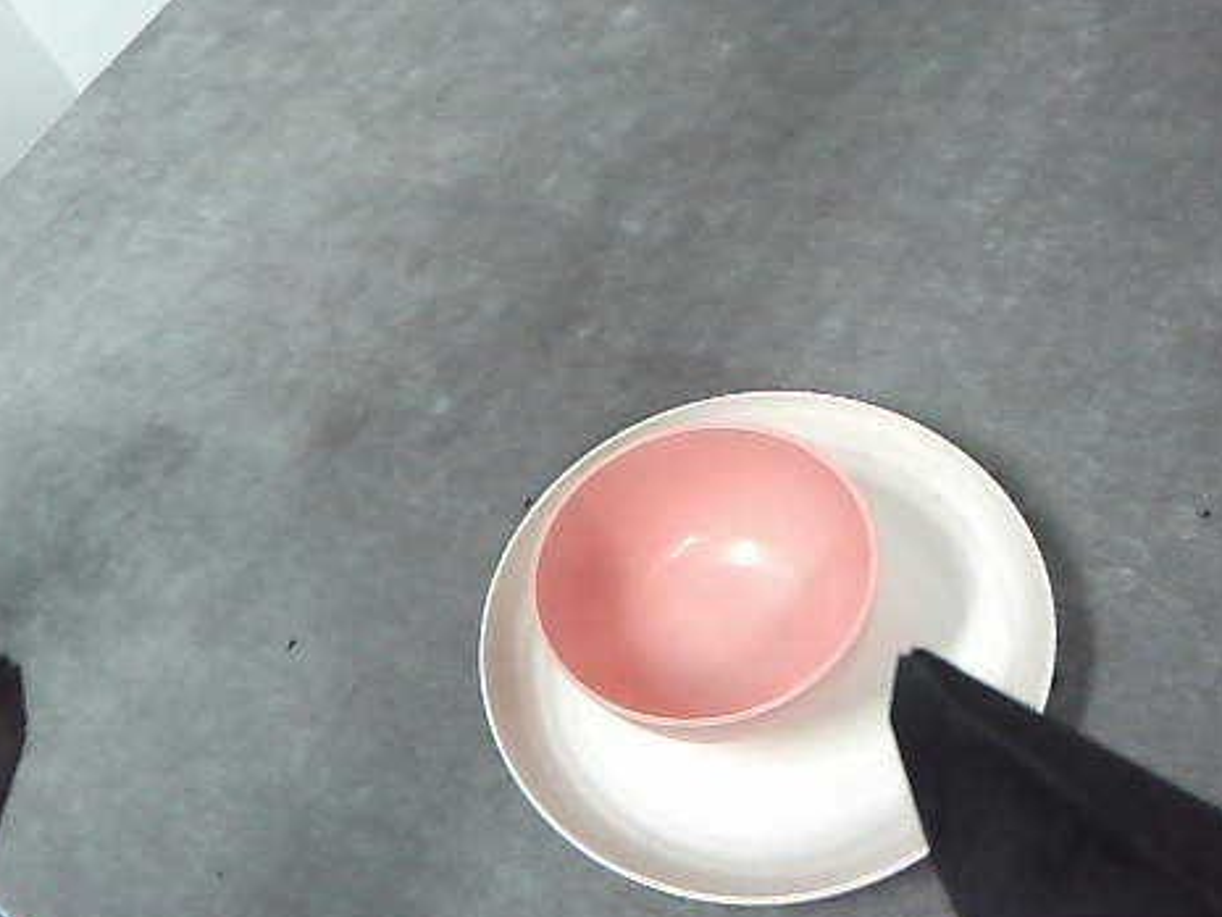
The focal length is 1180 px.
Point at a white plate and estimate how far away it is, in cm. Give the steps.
Location: (784, 805)
Opposite edges: (590, 855), (926, 430)
Span in the image = √((926 - 590)² + (855 - 430)²) = 542 px
Actual span ≈ 20.0 cm
Depth = focal length · actual span / span in the image = 1180 · 20.0 / 542 = 43.5 cm
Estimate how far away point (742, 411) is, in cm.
49.2
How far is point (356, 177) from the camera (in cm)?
72.5
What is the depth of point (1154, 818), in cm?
8.6
